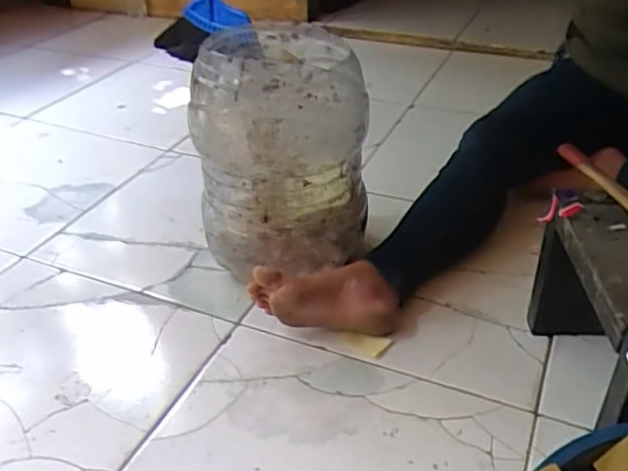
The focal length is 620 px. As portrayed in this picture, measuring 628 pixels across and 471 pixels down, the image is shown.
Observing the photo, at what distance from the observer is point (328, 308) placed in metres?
0.815

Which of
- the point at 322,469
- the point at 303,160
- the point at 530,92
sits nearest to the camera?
the point at 322,469

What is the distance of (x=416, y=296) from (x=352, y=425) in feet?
0.823

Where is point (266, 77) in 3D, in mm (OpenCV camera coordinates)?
(-57, -188, 743)

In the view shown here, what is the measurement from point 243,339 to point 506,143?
0.532m

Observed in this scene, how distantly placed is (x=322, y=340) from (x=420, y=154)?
530 mm

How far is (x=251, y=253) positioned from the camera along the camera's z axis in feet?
2.858

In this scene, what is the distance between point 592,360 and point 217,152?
0.541m

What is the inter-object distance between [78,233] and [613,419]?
2.803 ft

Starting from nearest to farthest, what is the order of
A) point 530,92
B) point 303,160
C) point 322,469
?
point 322,469, point 303,160, point 530,92

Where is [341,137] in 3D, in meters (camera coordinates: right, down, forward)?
(0.036, -0.127, 0.809)

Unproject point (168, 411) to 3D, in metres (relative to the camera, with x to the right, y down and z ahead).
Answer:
(-0.174, 0.211, 0.747)

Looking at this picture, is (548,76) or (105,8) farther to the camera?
(105,8)

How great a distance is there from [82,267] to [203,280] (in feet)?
0.705

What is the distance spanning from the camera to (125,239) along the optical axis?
1.065 metres

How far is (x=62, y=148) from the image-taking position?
1.394 metres

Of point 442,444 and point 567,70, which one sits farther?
point 567,70

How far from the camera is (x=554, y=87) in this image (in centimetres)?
112.6

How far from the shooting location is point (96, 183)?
3.993 ft

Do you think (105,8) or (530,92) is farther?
(105,8)

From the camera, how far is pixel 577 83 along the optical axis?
110.2 cm

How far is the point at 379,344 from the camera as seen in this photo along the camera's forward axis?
2.678 ft

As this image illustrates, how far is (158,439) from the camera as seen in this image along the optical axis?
71.2 cm
